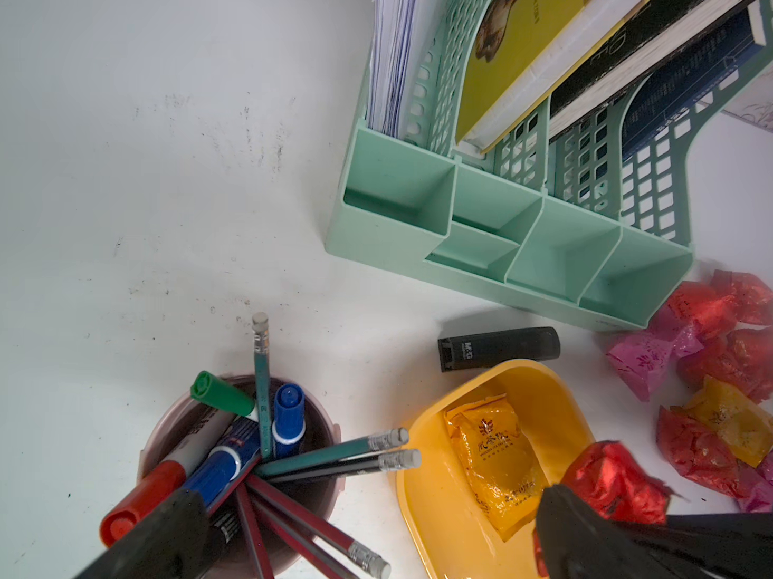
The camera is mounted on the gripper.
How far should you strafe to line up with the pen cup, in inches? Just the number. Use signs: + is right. -2.7
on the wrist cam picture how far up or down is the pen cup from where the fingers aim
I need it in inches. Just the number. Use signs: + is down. 3.7
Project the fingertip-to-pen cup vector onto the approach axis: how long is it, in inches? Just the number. 1.3
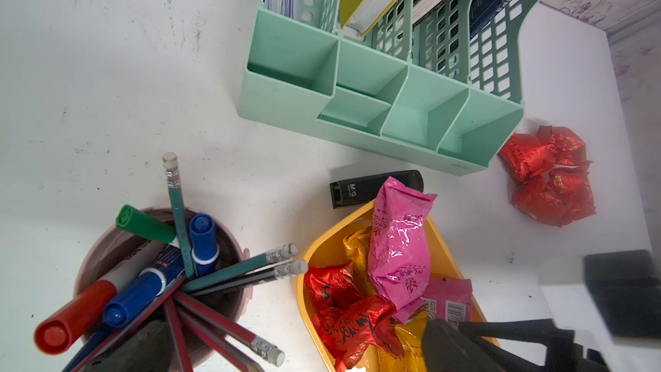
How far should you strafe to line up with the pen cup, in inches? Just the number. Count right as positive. -4.7
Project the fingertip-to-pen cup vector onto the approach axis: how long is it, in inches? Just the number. 2.9
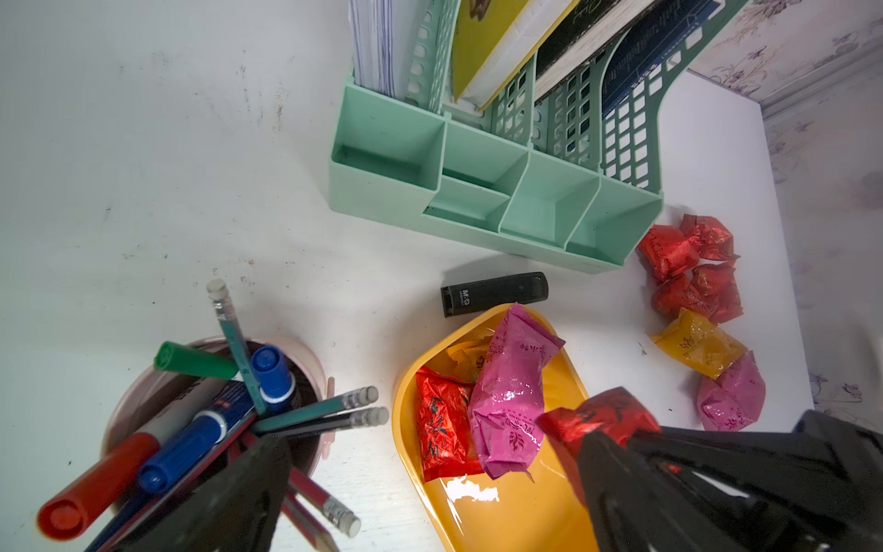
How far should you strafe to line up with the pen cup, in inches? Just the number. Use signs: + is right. -5.9
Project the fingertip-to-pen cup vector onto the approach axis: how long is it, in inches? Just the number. 2.3
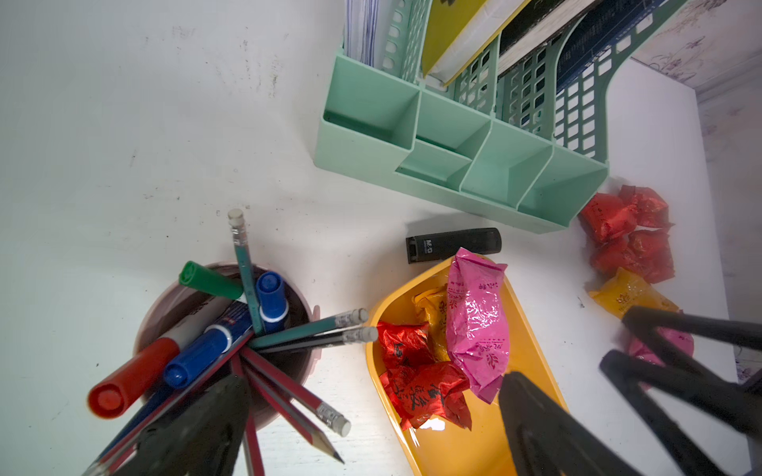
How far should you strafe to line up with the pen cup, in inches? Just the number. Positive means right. -4.8
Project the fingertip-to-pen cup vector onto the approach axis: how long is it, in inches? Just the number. 2.7
